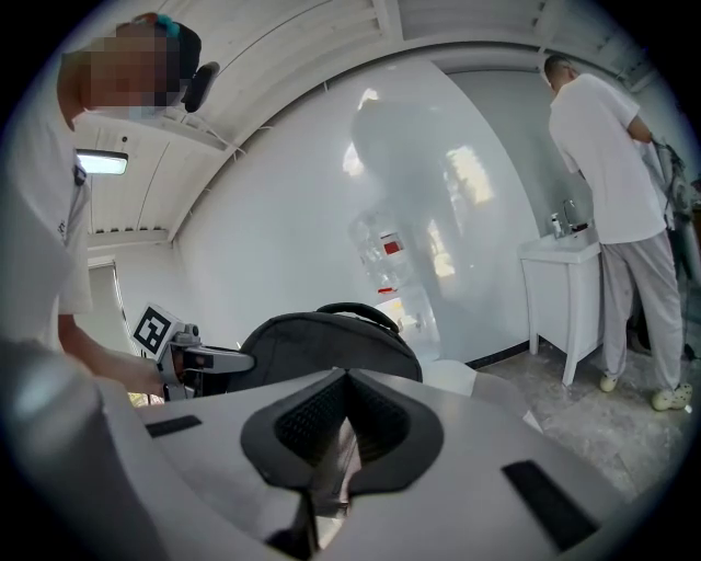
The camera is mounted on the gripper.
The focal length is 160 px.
### Which of these two is further from the camera: point (x=239, y=273), point (x=314, y=156)?
point (x=239, y=273)

### Report the depth value at point (x=333, y=351). In mm, please. A rough figure will do. Say it as you would aloud.
two hundred forty-nine millimetres

### Where along the depth axis is point (x=213, y=320), counting from the camera (mm)? A rough figure will do. Say it as you would aloud.
one thousand seven hundred forty-seven millimetres

### how far away is point (x=397, y=134) from the camera in this shot
In mm, please. A rough figure will do. Say it as you would aloud.
eight hundred ninety-two millimetres

